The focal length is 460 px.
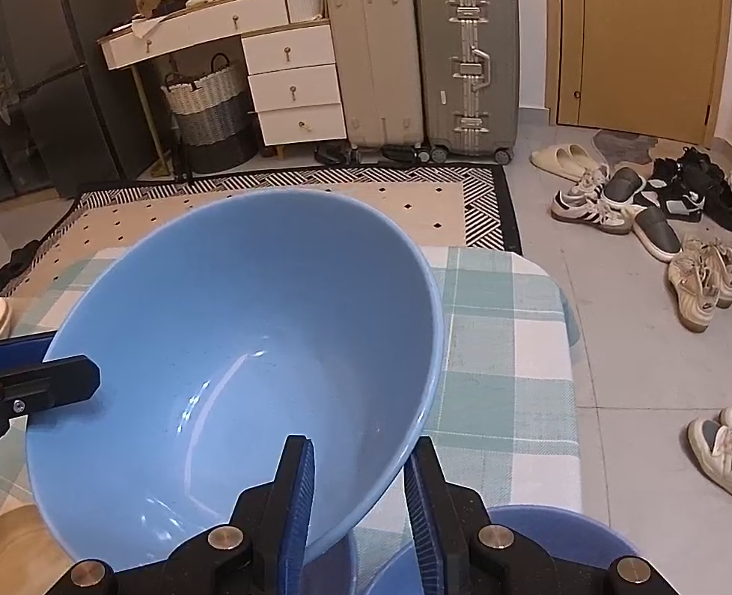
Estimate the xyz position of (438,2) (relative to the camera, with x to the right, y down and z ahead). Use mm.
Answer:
(245, -1001, 1300)

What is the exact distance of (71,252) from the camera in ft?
5.174

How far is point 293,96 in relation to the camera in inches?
64.46

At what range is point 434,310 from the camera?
0.131 metres

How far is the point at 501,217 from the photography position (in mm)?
1376

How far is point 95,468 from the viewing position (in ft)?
0.489

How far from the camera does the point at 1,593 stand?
9.07 inches

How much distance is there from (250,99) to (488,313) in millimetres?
1790

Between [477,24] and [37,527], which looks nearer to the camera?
[37,527]

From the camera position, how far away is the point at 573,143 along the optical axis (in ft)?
5.953

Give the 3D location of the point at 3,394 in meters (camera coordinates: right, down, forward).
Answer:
(-0.128, 0.031, 0.122)

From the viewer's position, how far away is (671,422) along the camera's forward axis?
2.555ft

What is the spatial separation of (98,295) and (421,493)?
0.536ft

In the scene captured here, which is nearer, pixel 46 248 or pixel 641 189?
pixel 641 189

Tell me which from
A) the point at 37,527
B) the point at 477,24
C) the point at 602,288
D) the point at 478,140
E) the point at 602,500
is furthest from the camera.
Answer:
the point at 478,140

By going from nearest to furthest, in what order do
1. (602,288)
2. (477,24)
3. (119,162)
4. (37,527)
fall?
1. (37,527)
2. (602,288)
3. (477,24)
4. (119,162)

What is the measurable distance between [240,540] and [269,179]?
180.5cm

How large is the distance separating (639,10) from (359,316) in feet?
7.436

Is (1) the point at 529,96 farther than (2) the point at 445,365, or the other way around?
(1) the point at 529,96

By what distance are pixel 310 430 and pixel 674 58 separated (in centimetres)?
240.8

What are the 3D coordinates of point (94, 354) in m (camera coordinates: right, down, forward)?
(-0.119, 0.023, 0.175)

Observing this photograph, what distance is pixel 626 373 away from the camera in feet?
2.919

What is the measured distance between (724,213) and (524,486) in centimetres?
154.5
